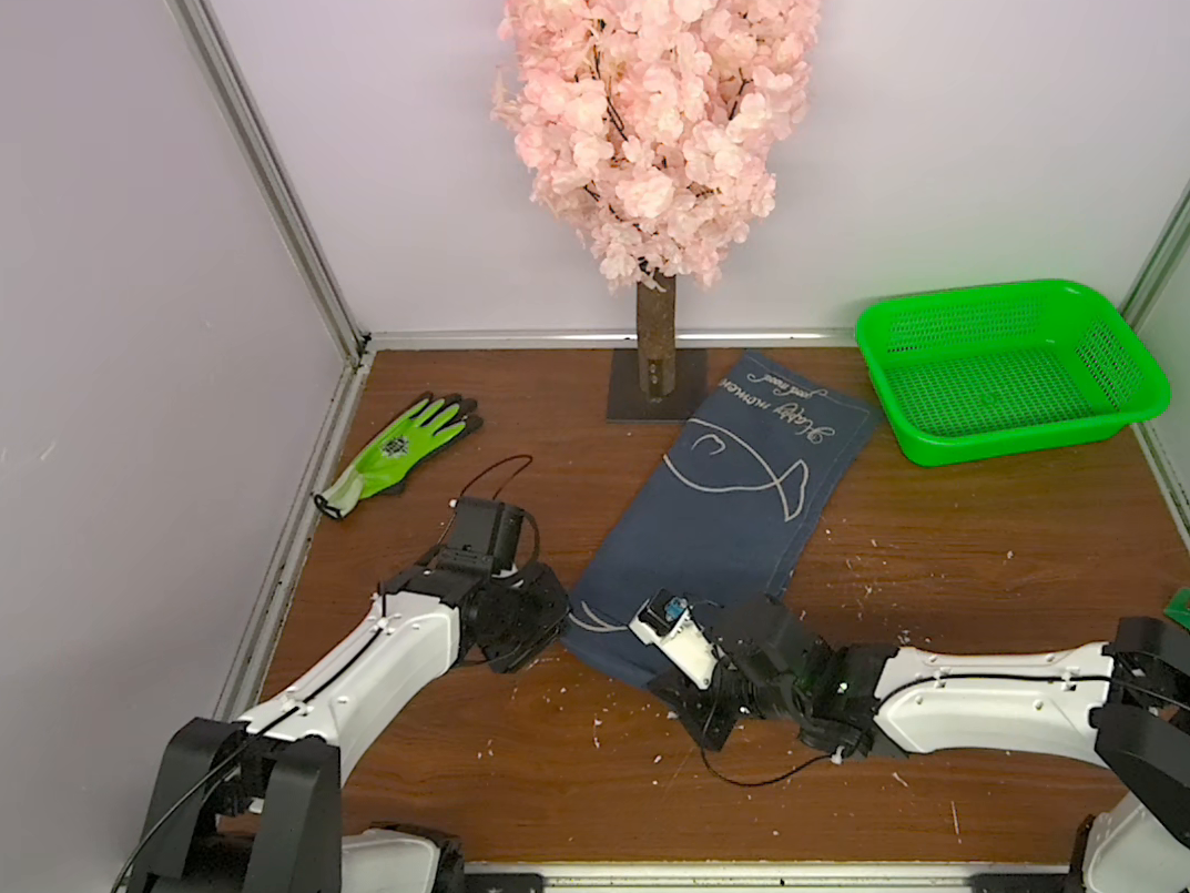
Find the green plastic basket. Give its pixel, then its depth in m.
(1002, 371), 1.190 m
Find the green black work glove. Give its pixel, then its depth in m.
(438, 419), 1.115 m
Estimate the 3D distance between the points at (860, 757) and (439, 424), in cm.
73.0
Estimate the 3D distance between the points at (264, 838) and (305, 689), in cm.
9.5
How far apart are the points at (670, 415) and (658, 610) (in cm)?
45.3
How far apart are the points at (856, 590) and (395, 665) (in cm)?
58.5
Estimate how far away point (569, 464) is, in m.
1.09
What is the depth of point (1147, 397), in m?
1.06
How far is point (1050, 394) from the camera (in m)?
1.16
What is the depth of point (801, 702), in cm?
64.4
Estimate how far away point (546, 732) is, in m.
0.86
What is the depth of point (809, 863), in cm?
78.2
